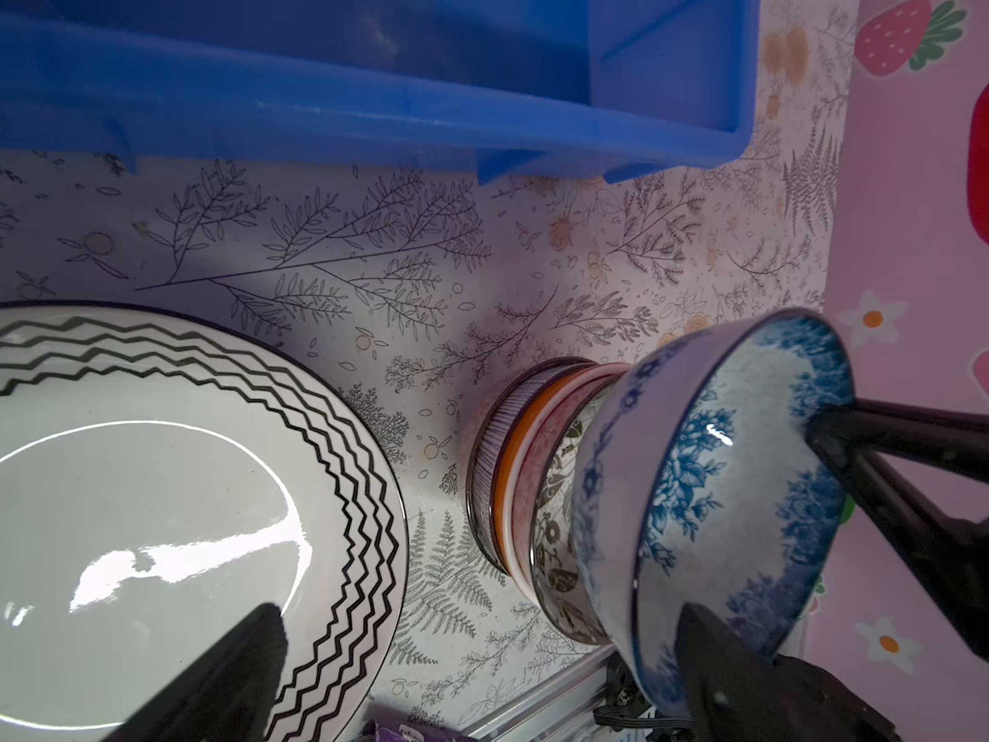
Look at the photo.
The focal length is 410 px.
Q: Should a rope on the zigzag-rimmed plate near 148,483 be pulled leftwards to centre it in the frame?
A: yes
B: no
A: B
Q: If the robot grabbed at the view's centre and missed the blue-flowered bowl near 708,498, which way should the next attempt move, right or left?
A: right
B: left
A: A
